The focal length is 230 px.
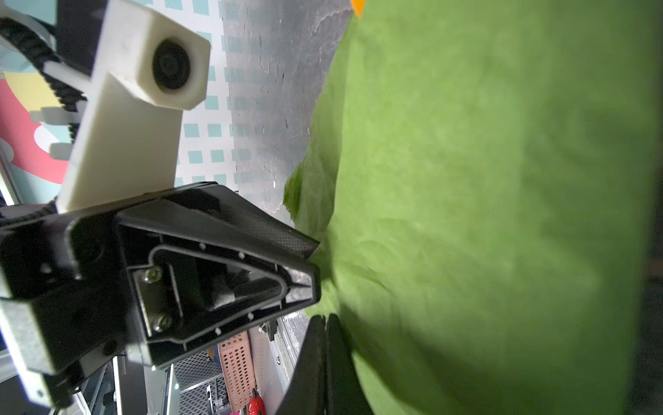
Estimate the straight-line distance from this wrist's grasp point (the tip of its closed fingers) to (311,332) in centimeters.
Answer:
1.5

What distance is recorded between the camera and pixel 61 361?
8.2cm

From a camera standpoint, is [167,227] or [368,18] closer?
[368,18]

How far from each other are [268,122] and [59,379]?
20.5 centimetres

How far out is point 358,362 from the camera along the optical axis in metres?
0.084

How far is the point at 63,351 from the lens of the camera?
0.274 feet

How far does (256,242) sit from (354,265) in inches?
1.60

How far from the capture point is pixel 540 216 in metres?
0.043

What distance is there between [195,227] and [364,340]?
7.5 centimetres

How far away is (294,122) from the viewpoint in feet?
0.556

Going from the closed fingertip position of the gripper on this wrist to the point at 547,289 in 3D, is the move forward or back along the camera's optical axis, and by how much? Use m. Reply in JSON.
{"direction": "back", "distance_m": 0.050}

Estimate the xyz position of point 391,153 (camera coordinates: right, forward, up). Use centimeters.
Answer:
(1.7, 6.0, 1.1)

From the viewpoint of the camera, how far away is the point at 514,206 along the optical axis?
0.045 meters

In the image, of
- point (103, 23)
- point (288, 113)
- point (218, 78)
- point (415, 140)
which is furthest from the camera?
point (218, 78)

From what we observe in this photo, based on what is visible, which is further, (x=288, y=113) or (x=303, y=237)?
(x=288, y=113)

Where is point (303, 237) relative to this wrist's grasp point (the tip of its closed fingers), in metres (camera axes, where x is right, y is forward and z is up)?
(-0.009, 0.014, 0.034)

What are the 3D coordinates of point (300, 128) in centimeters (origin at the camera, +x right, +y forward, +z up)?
(-1.7, 15.9, 4.5)

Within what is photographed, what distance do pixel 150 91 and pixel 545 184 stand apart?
12.6 centimetres

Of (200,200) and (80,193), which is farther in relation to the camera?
(200,200)

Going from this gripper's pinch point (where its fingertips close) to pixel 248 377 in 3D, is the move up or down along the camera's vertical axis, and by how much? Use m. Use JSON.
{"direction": "down", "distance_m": 0.457}

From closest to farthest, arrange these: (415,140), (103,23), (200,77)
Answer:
1. (415,140)
2. (103,23)
3. (200,77)

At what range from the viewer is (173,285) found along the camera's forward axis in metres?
0.100

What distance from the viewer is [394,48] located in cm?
5.7

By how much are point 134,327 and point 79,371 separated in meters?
0.019

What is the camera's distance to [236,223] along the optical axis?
11.7cm

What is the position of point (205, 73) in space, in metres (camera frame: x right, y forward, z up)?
(-0.057, 0.111, 0.056)

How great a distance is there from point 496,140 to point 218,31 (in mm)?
644
